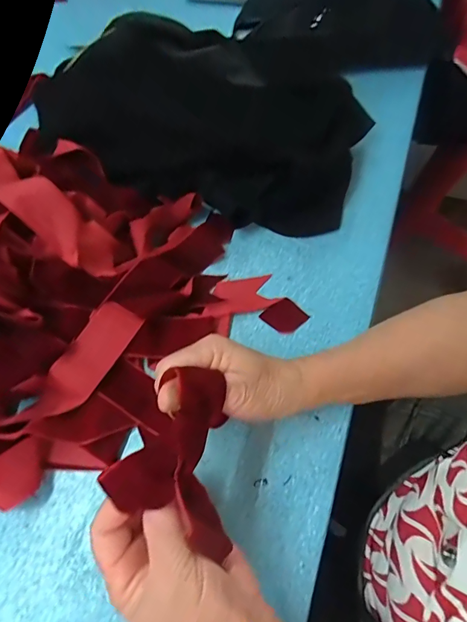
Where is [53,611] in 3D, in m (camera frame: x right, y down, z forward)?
(-0.132, 0.221, 0.285)

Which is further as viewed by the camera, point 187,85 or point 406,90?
point 406,90

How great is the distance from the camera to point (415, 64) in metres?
0.528

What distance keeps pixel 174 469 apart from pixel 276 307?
19.1 centimetres

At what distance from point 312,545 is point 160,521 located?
5.45 inches

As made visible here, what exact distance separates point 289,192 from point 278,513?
0.300 metres

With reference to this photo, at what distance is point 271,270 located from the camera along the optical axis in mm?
398

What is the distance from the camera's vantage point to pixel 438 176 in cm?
87.1

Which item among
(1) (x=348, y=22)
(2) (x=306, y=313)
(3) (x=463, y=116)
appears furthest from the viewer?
(3) (x=463, y=116)

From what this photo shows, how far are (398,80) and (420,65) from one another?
56mm

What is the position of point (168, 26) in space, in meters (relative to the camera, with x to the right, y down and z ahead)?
(-0.069, -0.298, 0.406)

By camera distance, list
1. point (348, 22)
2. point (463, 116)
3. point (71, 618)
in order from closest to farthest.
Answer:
point (71, 618)
point (348, 22)
point (463, 116)

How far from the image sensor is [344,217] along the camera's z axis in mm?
414

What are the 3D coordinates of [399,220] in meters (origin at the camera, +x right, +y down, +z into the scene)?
(0.448, -0.243, 1.044)

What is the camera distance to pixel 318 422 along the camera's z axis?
0.333m

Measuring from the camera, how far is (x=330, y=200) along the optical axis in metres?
0.409

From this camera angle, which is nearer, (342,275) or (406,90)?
(342,275)

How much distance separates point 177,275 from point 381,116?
31.2cm

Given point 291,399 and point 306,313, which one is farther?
point 306,313

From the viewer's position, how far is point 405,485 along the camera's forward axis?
1.230 feet

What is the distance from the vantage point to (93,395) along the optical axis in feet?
1.072

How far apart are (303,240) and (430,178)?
645mm

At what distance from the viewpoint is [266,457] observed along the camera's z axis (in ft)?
1.064
